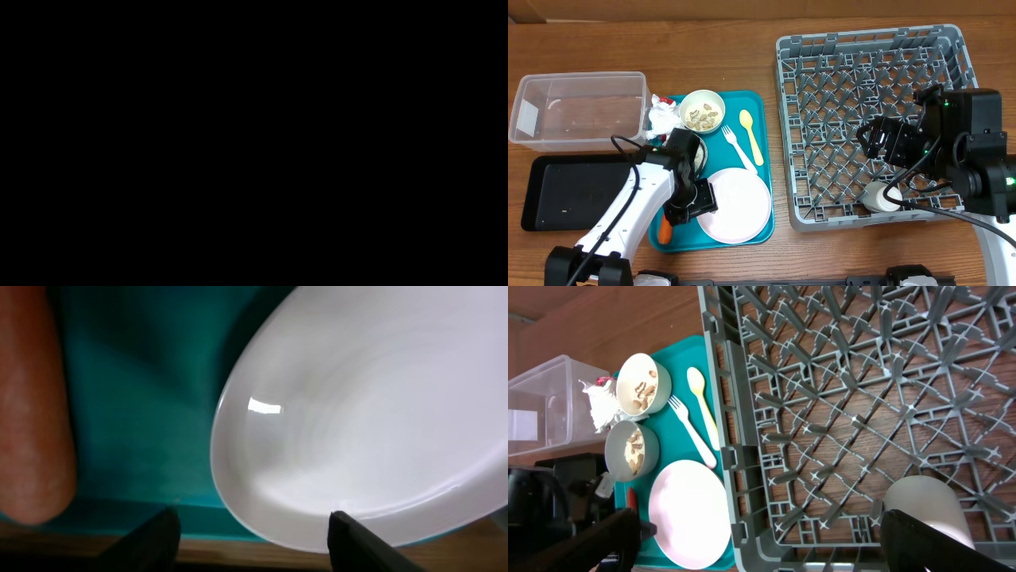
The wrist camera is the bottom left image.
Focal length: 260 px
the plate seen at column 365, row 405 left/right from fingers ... 5.5 centimeters right.
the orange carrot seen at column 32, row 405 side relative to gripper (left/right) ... Left.
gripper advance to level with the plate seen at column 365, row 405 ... 4.7 centimeters.
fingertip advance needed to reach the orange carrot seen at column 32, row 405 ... 1.6 centimeters.
